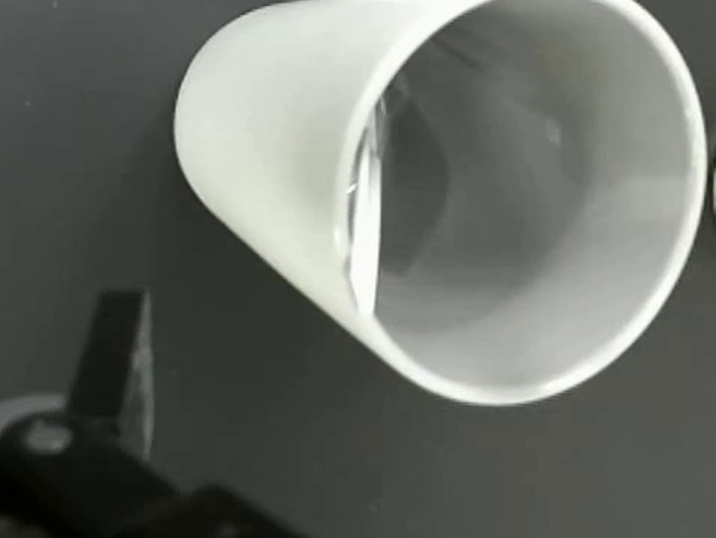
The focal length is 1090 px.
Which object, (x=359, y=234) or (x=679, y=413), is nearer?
(x=359, y=234)

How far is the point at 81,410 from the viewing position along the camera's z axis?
12.4 centimetres

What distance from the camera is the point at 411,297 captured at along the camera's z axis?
283mm

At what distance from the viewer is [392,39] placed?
0.199 metres

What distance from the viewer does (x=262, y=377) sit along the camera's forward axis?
13.59 inches

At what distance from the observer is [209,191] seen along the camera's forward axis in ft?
0.972

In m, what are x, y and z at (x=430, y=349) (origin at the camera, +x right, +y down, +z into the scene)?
(0.015, 0.017, 0.239)

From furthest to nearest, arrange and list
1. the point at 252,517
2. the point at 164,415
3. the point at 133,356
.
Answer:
the point at 164,415
the point at 133,356
the point at 252,517

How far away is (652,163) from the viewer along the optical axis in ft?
0.783

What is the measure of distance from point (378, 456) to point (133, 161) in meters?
0.133

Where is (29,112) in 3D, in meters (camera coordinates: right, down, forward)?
(-0.091, -0.043, 0.294)

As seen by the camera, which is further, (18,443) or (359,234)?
(359,234)

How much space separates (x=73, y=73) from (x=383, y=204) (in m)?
0.100

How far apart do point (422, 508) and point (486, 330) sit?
0.147 metres

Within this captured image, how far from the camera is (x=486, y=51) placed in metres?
0.272

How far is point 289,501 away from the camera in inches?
14.21

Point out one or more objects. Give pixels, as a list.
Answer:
- spoon (368, 228)

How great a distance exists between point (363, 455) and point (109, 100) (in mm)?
147
